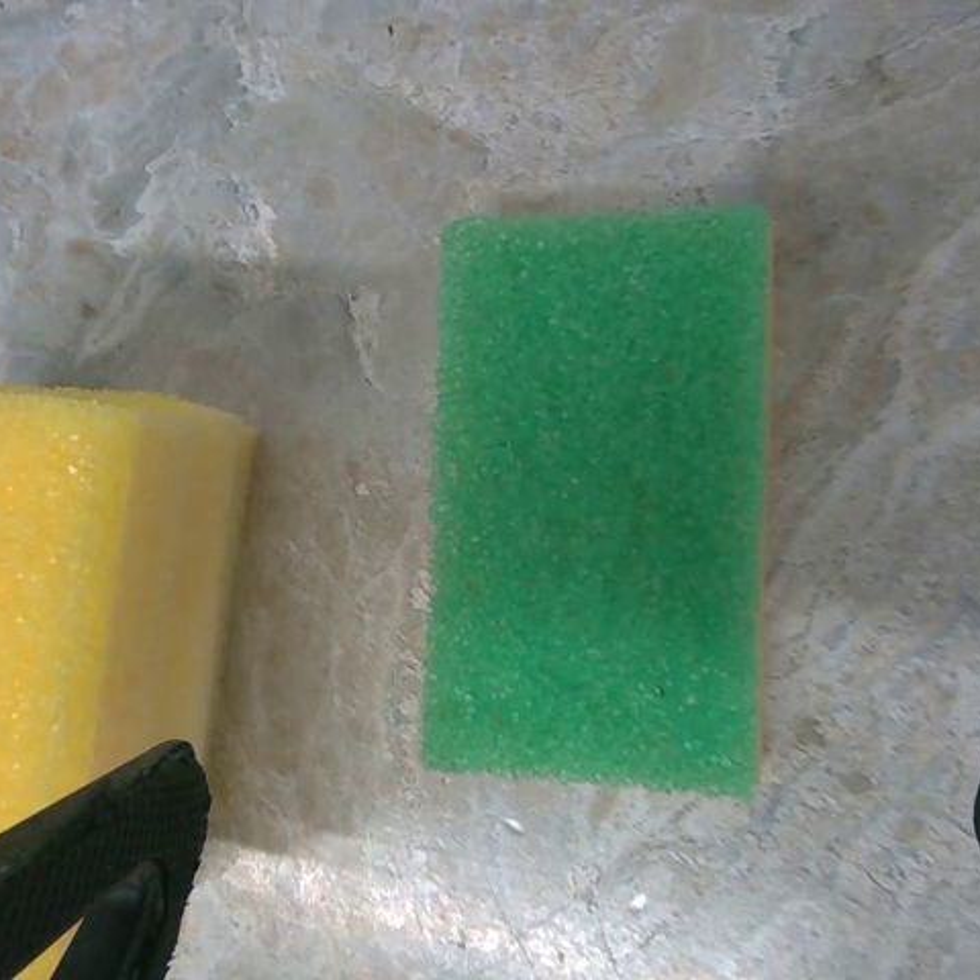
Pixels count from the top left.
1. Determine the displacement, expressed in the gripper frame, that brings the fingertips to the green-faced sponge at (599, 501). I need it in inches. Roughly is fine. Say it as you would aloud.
Right by zero inches, then up by zero inches, then forward by three inches.
